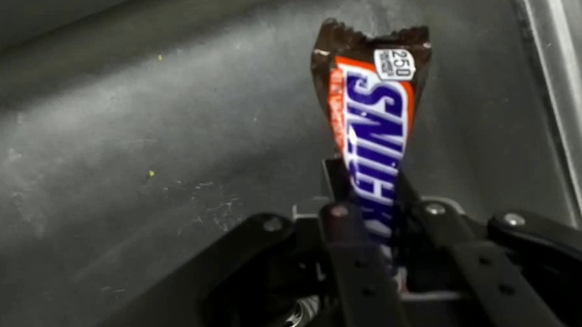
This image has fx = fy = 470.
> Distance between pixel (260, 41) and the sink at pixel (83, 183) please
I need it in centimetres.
16
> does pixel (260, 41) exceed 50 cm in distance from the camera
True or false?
False.
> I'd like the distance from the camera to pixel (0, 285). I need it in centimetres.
34
